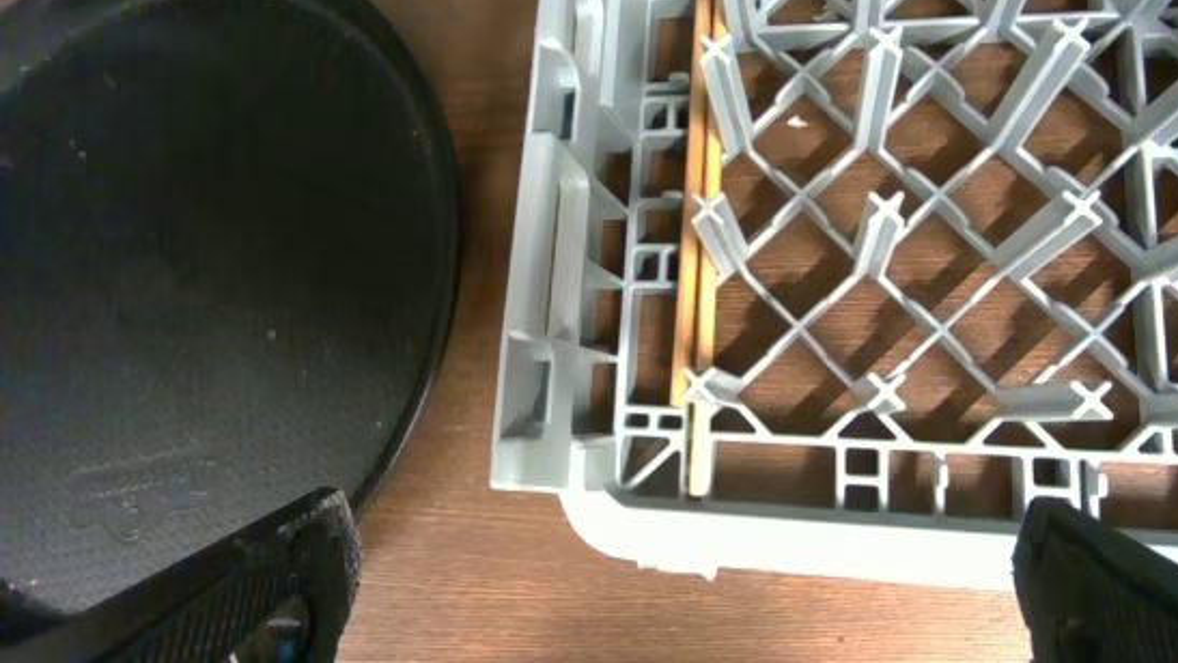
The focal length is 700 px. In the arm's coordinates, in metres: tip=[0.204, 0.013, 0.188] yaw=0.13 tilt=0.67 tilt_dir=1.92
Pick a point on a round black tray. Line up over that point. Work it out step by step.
Round black tray: at (231, 199)
Going straight down, the gripper lands at: (768, 464)
Gap right in the image ≈ -0.272 m
Gap up in the image ≈ 0.127 m
Image right, in the arm's axes = (cos(yaw), sin(yaw)) = (cos(0.13), sin(0.13)) = (0.992, 0.130)
Image up, in the arm's axes = (-sin(yaw), cos(yaw)) = (-0.130, 0.992)
Move = gap right × image right + gap up × image up = -0.272 × (0.992, 0.130) + 0.127 × (-0.130, 0.992) = (-0.286, 0.091) m
Goal = tip + move = (0.204, 0.013) + (-0.286, 0.091) = (-0.082, 0.104) m
Distance to move = √((-0.286)² + 0.091²) = 0.300 m
Lined up before the move (within 0.02 m)? 0.300 ≥ 0.02, so no
